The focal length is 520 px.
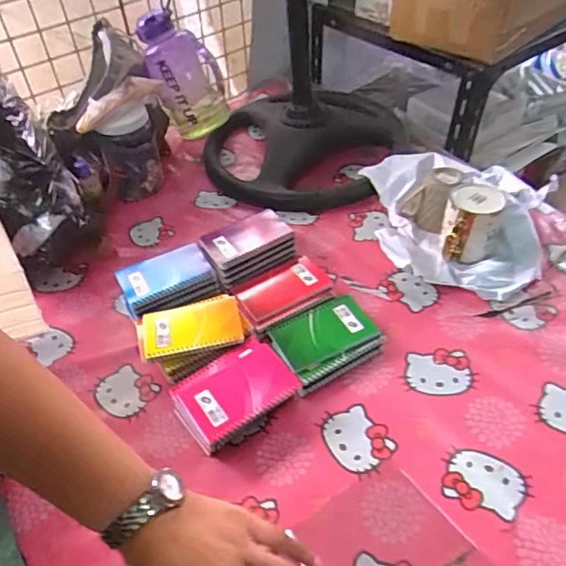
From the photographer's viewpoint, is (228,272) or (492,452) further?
(228,272)

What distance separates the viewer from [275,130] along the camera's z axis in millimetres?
1031

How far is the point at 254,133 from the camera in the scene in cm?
111.0

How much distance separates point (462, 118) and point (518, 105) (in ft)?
0.872

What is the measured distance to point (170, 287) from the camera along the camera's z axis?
746mm

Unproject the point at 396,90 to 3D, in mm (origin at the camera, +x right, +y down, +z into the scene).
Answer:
(273, -468, 1282)

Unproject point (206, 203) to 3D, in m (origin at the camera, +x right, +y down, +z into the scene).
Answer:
(-0.142, -0.146, 0.951)

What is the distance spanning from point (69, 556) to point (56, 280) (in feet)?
1.441

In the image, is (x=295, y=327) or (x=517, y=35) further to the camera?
(x=517, y=35)

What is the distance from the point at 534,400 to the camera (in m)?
0.641

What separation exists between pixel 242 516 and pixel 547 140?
1.076 metres

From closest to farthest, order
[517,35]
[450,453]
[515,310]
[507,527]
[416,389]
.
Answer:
[507,527]
[450,453]
[416,389]
[515,310]
[517,35]

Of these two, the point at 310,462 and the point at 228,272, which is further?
the point at 228,272

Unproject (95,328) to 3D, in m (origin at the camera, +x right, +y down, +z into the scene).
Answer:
(-0.280, 0.068, 0.757)

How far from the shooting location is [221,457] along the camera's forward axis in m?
0.607

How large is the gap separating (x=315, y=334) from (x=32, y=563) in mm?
423

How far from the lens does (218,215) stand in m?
0.941

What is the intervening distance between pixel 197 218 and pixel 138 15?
45.7 cm

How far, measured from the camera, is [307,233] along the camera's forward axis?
2.872 ft

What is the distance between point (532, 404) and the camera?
0.637 m

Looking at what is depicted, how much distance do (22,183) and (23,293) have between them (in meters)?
0.223

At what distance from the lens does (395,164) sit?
0.944 metres

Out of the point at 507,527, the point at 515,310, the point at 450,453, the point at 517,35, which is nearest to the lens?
the point at 507,527
